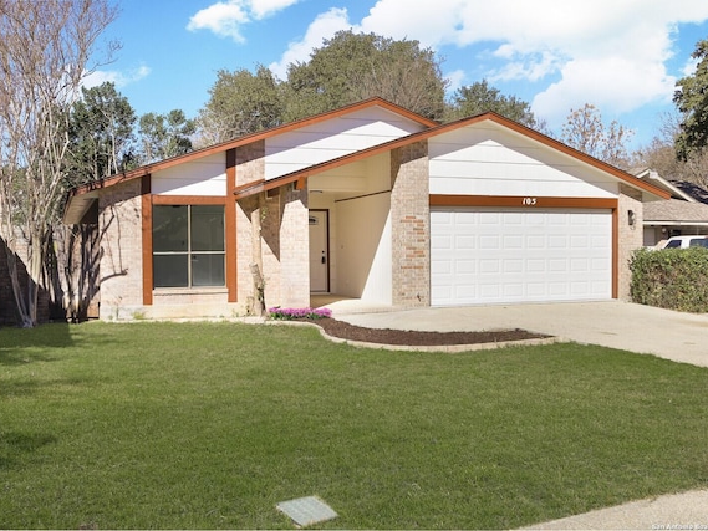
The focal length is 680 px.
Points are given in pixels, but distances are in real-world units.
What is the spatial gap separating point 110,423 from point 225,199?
10029mm

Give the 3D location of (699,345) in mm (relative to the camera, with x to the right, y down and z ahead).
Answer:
(5721, 1317, 11253)

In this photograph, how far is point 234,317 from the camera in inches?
620

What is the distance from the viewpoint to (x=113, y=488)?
4.77m

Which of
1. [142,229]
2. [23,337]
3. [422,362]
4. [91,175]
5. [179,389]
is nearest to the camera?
[179,389]

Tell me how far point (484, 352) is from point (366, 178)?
857cm

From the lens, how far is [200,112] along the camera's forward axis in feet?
145

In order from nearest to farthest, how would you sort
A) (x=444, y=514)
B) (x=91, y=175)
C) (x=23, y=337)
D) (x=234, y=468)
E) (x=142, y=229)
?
(x=444, y=514)
(x=234, y=468)
(x=23, y=337)
(x=142, y=229)
(x=91, y=175)

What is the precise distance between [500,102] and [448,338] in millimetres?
38993

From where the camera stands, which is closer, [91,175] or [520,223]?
[520,223]

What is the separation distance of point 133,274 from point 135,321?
107 centimetres

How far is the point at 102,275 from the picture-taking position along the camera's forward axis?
15.3 meters

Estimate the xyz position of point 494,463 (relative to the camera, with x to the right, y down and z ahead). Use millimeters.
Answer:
(1095, 1540, 5316)

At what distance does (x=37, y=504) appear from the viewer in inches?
176

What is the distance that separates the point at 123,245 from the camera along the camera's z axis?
601 inches

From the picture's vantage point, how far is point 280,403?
723 cm

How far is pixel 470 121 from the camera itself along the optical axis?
16733 millimetres

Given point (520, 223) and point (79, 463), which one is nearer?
point (79, 463)

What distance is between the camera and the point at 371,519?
4.30 m

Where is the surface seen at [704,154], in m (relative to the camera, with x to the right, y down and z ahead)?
(22.30, -7.04, 43.24)

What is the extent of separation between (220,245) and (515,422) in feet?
35.3

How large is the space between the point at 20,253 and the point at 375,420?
1132 centimetres

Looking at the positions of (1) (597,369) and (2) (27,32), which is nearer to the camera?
(1) (597,369)
